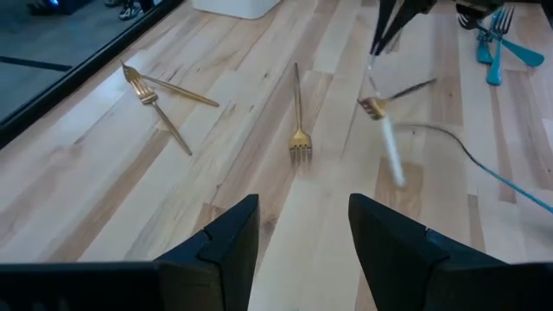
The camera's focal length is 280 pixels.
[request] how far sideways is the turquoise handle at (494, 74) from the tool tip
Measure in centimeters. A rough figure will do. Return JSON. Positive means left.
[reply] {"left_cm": -30}
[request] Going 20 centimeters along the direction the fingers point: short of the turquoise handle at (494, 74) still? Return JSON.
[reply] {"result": true}
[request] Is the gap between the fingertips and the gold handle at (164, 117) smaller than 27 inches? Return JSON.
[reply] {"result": true}
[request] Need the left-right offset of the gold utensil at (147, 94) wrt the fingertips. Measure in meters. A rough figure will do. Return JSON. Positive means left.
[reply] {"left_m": 0.22}
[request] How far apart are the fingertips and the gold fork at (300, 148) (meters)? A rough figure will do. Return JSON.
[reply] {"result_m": 0.24}
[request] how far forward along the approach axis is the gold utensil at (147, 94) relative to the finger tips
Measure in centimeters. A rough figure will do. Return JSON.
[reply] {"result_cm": 35}
